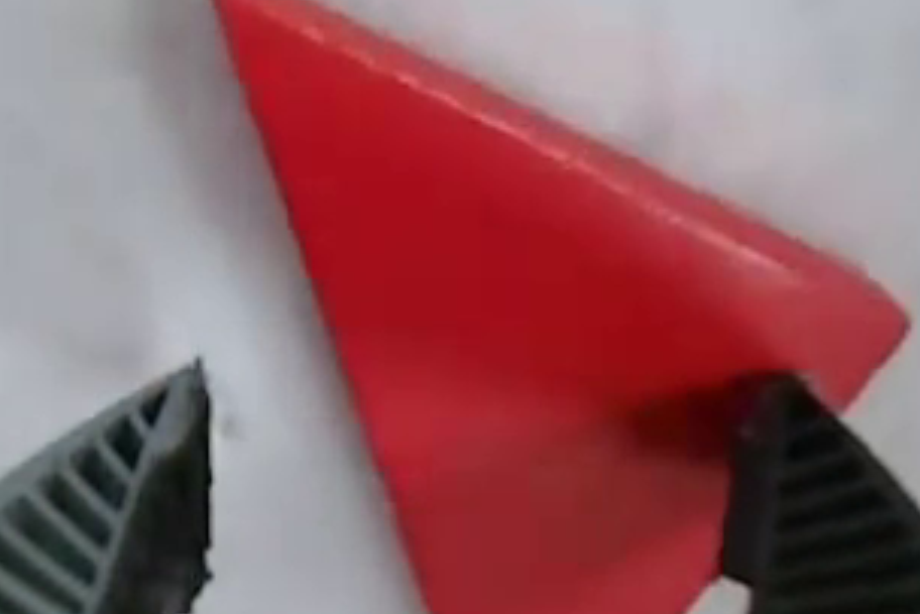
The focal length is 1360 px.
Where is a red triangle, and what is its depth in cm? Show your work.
Position in the image: (534, 297)
Opposite edges: (354, 395), (794, 240)
Size in pixels = √((794 - 354)² + (395 - 240)²) = 467 px
Real size ≈ 4.0 cm
Depth = focal length · real size / size in pixels = 1360 · 4.0 / 467 = 11.6 cm
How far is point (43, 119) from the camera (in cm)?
11.8
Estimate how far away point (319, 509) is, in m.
0.14
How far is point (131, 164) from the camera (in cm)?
12.0
